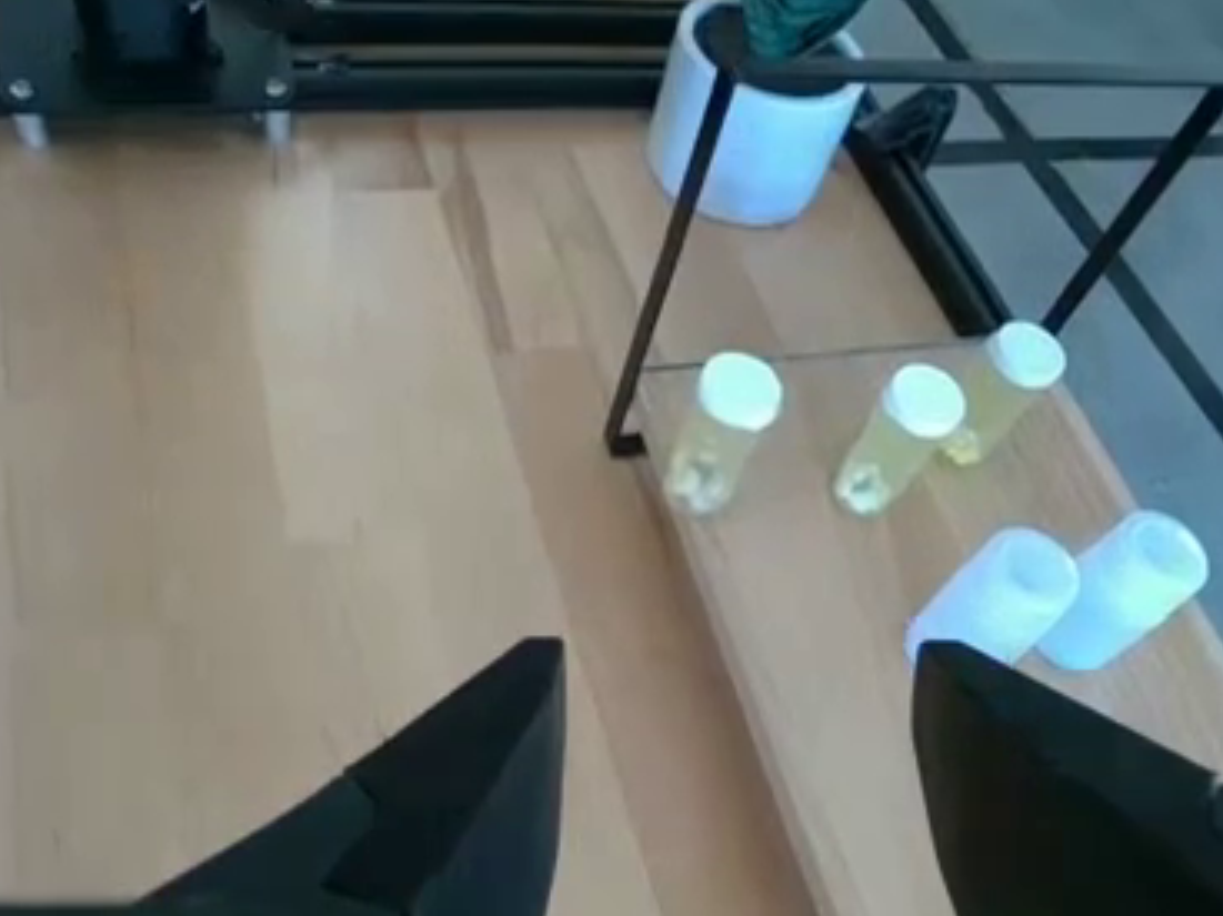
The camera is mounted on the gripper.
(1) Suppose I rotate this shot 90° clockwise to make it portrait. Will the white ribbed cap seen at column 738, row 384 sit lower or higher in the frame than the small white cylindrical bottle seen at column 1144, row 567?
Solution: higher
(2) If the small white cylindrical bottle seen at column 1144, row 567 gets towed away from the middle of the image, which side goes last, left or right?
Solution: left
